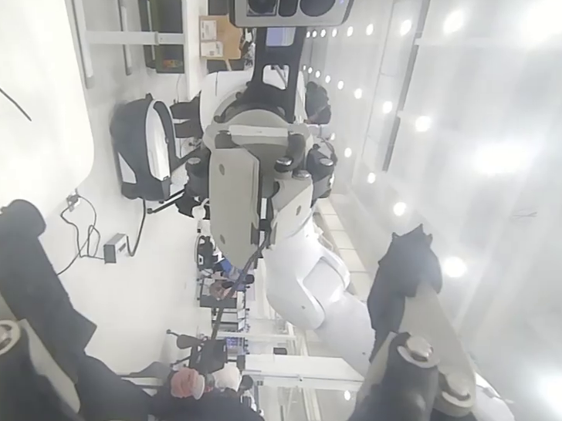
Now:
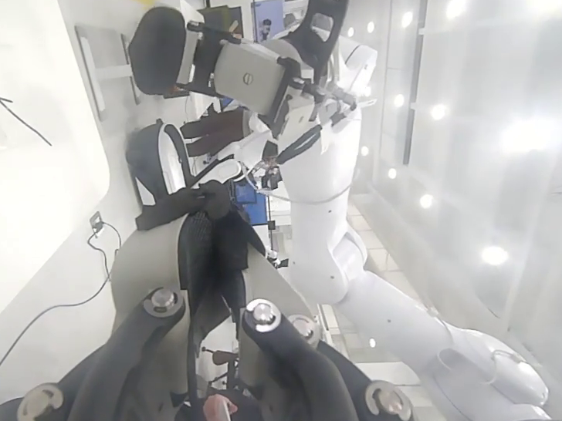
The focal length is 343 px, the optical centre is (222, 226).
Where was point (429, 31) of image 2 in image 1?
[425, 43]
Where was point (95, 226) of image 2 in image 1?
[70, 199]
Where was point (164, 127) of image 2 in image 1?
[154, 104]
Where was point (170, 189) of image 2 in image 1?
[154, 171]
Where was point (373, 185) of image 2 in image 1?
[351, 187]
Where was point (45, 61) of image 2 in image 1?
[31, 18]
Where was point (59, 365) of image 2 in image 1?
hidden
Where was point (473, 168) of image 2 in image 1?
[447, 183]
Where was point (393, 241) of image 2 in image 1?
[363, 244]
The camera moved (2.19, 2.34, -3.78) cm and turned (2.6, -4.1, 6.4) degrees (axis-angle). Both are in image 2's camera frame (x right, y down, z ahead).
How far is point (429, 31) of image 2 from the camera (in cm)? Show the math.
Match in image 1: (425, 43)
Lens distortion: small
Corrected for the turn = (425, 43) rotated by (-2.6, 4.1, -6.4) degrees = (432, 32)
Disparity in x = 432 - 429 = 3 px, too small to triangulate
Estimated depth ~ 489.3 cm
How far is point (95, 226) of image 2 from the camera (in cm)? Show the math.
Match in image 1: (70, 199)
Lens distortion: small
Corrected for the turn = (70, 199) rotated by (-2.6, 4.1, -6.4) degrees = (98, 230)
Disparity in y = 230 - 226 = 4 px, too small to triangulate
Estimated depth ~ 182.2 cm
